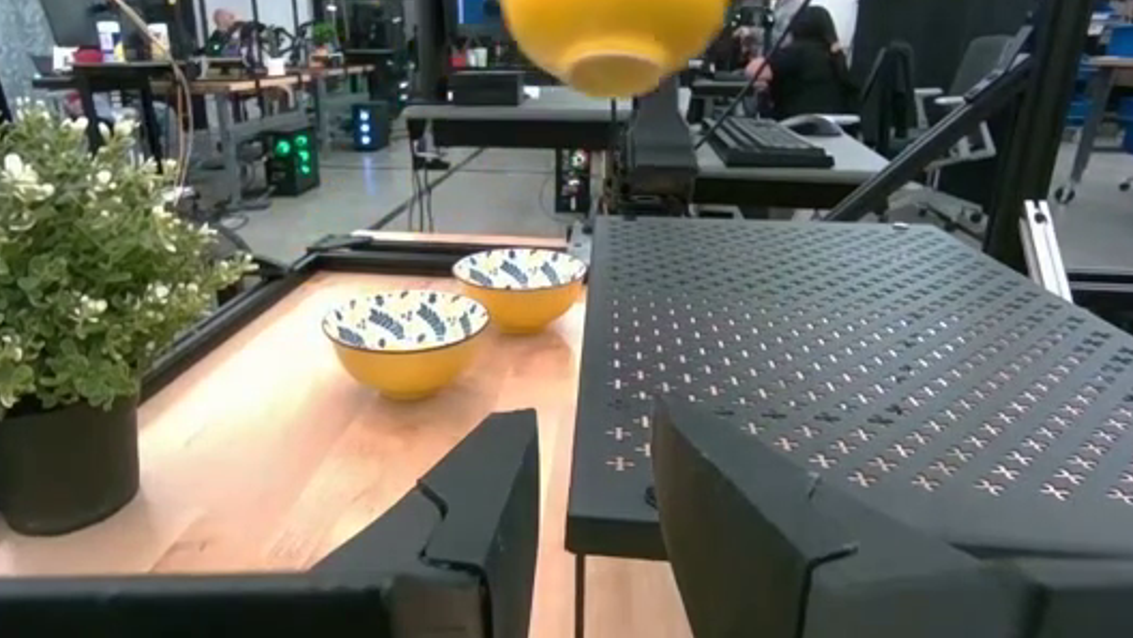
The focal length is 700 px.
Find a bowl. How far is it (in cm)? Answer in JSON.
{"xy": [404, 331], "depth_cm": 55.6}
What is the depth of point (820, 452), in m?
0.202
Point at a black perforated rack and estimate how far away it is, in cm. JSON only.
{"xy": [949, 389], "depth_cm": 23.9}
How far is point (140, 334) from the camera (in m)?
0.323
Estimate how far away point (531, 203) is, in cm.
341.3
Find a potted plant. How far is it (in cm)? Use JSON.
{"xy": [24, 278], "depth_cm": 29.0}
